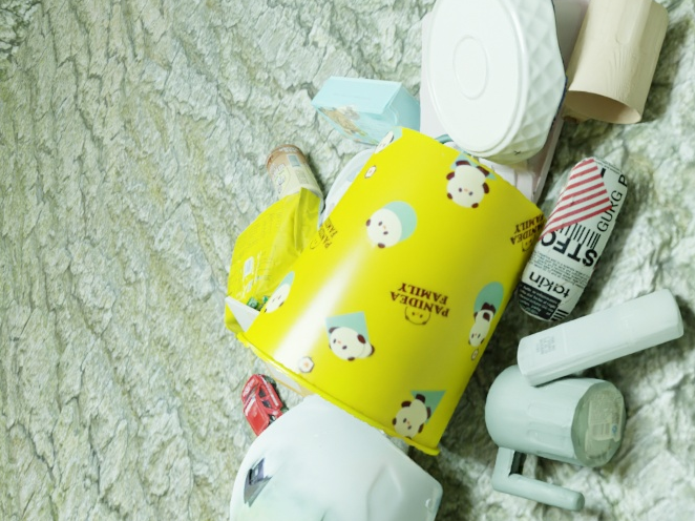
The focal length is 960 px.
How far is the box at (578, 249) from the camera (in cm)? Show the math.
Edge pixels: (608, 163), (537, 319)
Real span ≈ 16.8 cm
Span in pixels = √((608 - 537)² + (319 - 163)²) = 171 px
Distance from the camera = focal length × real span / span in pixels = 960 × 16.8 / 171 = 94.3 cm
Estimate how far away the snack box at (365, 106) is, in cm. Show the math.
Edge pixels: (311, 104), (419, 114)
Real span ≈ 13.9 cm
Span in pixels = √((419 - 311)² + (114 - 104)²) = 108 px
Distance from the camera = focal length × real span / span in pixels = 960 × 13.9 / 108 = 123.6 cm
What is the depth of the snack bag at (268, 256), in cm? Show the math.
Edge pixels: (308, 189), (233, 297)
Real span ≈ 17.7 cm
Span in pixels = √((308 - 233)² + (297 - 189)²) = 131 px
Distance from the camera = focal length × real span / span in pixels = 960 × 17.7 / 131 = 129.7 cm
